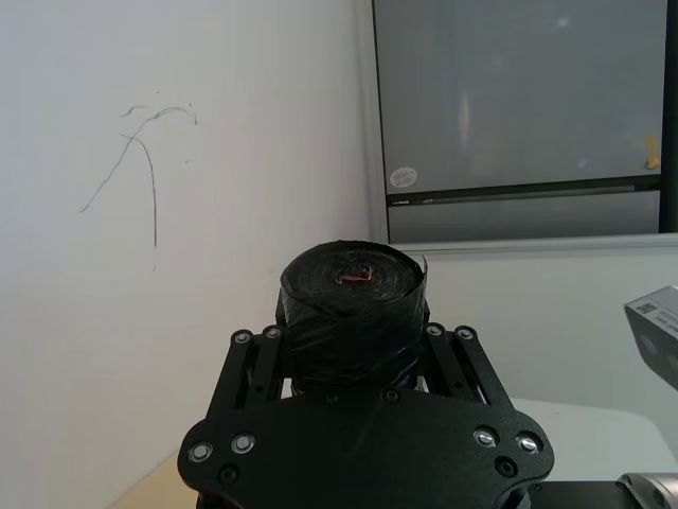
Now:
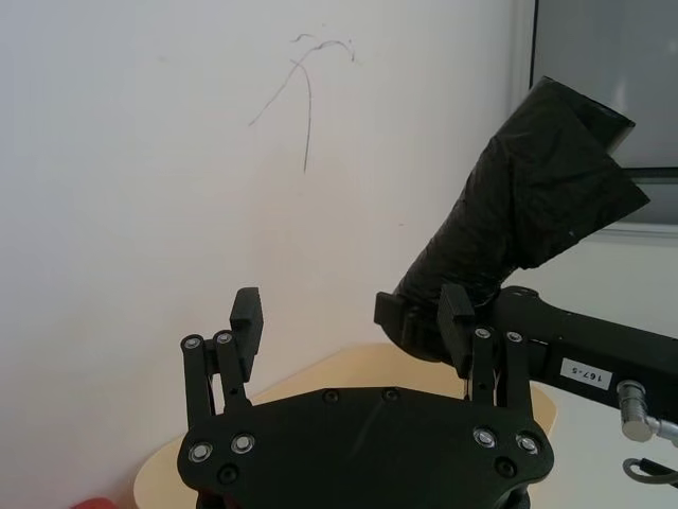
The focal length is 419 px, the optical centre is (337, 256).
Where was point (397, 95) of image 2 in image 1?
[250, 149]
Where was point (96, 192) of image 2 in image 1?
out of view
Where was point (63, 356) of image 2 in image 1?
out of view
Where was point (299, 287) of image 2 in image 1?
[165, 362]
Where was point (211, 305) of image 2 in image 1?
[58, 411]
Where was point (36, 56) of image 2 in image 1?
out of view
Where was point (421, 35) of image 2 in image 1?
[267, 88]
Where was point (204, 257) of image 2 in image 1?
[43, 362]
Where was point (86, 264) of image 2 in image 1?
out of view
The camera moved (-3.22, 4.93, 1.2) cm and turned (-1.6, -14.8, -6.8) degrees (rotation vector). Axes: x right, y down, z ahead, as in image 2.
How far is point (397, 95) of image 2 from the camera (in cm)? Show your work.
In image 1: (250, 149)
Lens distortion: small
With the camera's turn undone = (250, 149) rotated by (1.6, 14.8, 6.8) degrees = (373, 135)
Parallax in y = 135 - 95 = 40 px
Pixels from centre = 135 - 256 = -121 px
Depth = (focal length × move down - pixels from centre × move ahead) / parallax = (419 × 4.93 - (-121) × 1.2) / 40 = (2065.67 - (-145.2)) / 40 = 2210.87 / 40 = 55.3 cm
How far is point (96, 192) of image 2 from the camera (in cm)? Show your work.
In image 1: out of view, so can't triangulate
Estimated depth ≈ 27.8 cm
